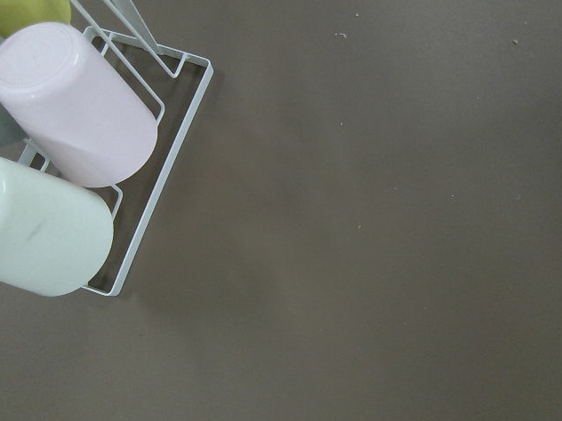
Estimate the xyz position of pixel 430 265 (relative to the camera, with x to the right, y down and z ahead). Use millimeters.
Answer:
(125, 46, 344)

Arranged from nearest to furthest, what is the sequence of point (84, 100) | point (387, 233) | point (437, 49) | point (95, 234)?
point (84, 100) < point (95, 234) < point (387, 233) < point (437, 49)

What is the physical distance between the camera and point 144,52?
1.335 ft

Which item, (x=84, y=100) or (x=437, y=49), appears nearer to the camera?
(x=84, y=100)

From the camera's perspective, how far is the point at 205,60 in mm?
387

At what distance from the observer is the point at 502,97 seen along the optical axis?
1.226 ft

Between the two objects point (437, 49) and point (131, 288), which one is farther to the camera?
point (437, 49)

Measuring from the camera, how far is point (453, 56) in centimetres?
38.6

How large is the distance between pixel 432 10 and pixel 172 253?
336 millimetres

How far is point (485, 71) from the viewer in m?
0.38

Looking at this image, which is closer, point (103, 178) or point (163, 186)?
point (103, 178)

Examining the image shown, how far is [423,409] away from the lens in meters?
0.32

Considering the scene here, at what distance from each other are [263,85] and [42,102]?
212 mm

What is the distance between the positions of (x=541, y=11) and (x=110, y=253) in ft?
1.50

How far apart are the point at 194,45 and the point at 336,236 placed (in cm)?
23.2

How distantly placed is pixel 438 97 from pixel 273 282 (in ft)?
0.74

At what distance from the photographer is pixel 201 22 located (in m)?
0.41

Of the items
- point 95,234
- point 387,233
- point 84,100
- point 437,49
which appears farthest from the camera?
point 437,49

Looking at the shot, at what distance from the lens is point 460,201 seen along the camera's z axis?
13.97 inches

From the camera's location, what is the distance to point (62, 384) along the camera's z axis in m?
0.34

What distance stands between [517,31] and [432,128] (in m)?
0.13

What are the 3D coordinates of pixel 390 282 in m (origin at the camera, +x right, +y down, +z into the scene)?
(0.091, 0.060, 0.343)

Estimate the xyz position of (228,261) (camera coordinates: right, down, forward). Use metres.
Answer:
(-0.045, 0.044, 0.355)
